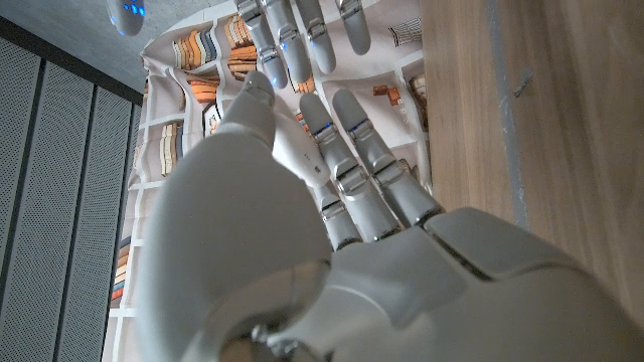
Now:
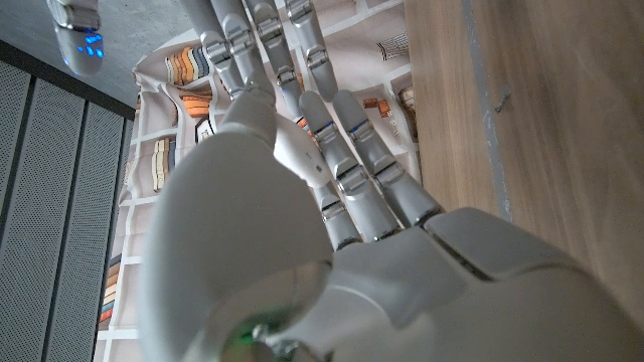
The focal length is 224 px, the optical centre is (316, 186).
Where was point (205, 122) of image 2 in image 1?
[213, 107]
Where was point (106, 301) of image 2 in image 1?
[117, 280]
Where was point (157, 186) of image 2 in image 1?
[165, 171]
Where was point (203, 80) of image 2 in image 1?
[210, 65]
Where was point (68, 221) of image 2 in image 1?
[80, 204]
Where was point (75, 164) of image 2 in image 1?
[86, 148]
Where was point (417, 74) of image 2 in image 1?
[429, 61]
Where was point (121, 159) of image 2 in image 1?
[129, 144]
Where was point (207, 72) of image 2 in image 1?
[215, 57]
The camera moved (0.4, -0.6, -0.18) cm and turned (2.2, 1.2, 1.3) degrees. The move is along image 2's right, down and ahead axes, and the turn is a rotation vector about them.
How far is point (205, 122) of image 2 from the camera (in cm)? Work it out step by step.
Match in image 1: (213, 107)
Lens distortion: small
Without the rotation = (213, 107) rotated by (-2.2, -1.2, -1.3) degrees = (207, 118)
Parallax in y = 118 − 122 = -4 px, too small to triangulate
Estimated depth ≈ 64.7 cm
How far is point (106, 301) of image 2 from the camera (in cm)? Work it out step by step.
Match in image 1: (117, 280)
Lens distortion: small, but non-square pixels can throw off triangulation
Estimated depth ≈ 61.2 cm
